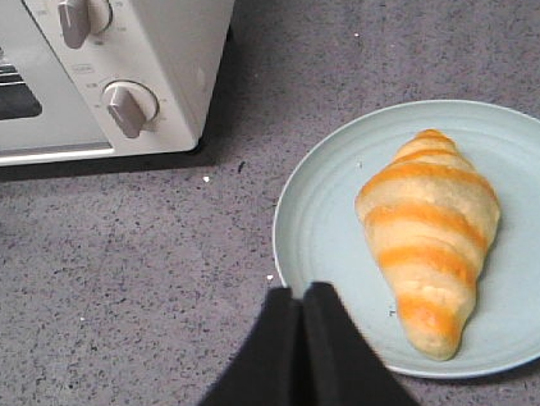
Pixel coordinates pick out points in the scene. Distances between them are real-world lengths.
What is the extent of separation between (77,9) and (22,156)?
163 millimetres

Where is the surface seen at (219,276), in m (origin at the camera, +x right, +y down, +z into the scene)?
(-0.033, 0.047, 0.414)

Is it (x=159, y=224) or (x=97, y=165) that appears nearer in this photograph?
(x=159, y=224)

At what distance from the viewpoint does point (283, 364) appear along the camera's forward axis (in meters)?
0.09

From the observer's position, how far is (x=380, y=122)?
0.44 meters

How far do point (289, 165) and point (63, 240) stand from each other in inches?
6.77

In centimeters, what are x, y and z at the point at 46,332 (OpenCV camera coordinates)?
(-14.2, 8.2, 41.8)

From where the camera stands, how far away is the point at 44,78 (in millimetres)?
426

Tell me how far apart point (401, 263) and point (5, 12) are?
278 mm

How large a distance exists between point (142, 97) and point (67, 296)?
14.1 centimetres

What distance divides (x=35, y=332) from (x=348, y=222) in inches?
8.39

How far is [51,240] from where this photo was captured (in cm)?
47.0

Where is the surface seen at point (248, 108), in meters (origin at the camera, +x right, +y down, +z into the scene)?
(-0.017, -0.078, 0.513)

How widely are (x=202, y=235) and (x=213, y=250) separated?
0.055 feet

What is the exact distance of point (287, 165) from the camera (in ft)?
1.51

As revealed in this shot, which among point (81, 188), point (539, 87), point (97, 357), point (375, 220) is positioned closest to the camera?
point (375, 220)

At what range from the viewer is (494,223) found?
0.36 m

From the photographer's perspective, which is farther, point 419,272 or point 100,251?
point 100,251

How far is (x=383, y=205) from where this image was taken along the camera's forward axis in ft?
1.20

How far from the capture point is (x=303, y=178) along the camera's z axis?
0.42 metres

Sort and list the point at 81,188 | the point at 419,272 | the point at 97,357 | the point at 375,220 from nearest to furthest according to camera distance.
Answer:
the point at 419,272, the point at 375,220, the point at 97,357, the point at 81,188

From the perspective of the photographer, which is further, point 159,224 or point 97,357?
point 159,224

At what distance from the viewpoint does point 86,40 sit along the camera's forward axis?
15.26 inches
